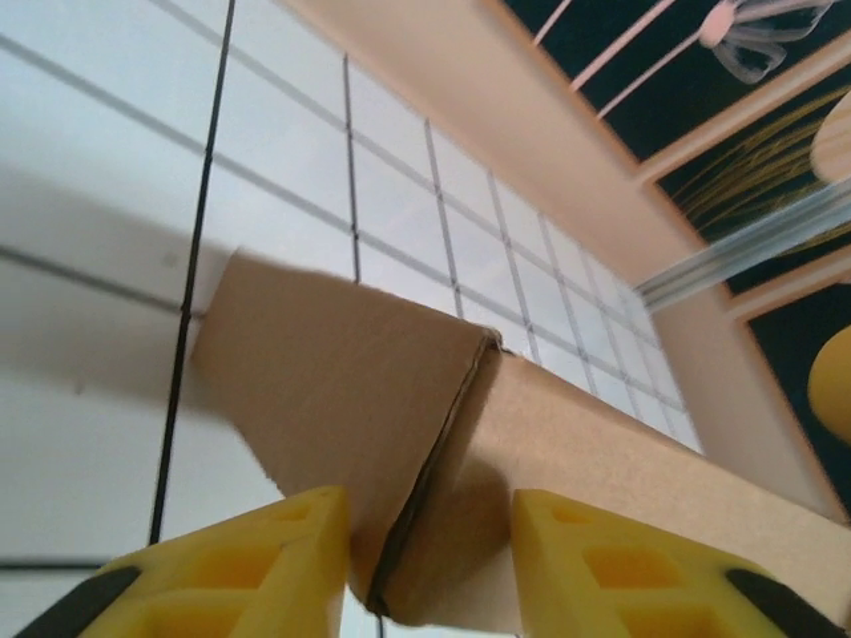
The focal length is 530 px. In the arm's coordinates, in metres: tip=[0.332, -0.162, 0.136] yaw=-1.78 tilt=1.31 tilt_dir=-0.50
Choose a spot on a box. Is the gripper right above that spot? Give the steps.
Box: at (353, 386)
Going straight down, the gripper lands at: (430, 513)
Error right in the picture: about -0.007 m
Error up in the picture: about 0.032 m
Picture right, in the arm's axes = (cos(yaw), sin(yaw)) = (cos(-1.78), sin(-1.78)) = (-0.208, -0.978)
Picture up, in the arm's axes = (-sin(yaw), cos(yaw)) = (0.978, -0.208)
Move = error right * picture right + error up * picture up = -0.007 * (-0.208, -0.978) + 0.032 * (0.978, -0.208) = (0.033, 0.000) m
Target = tip + move = (0.332, -0.162) + (0.033, 0.000) = (0.365, -0.162) m
Length of the move = sqrt(0.033^2 + 0.000^2) = 0.033 m
Lined up (within 0.02 m)? 0.033 >= 0.02, so no
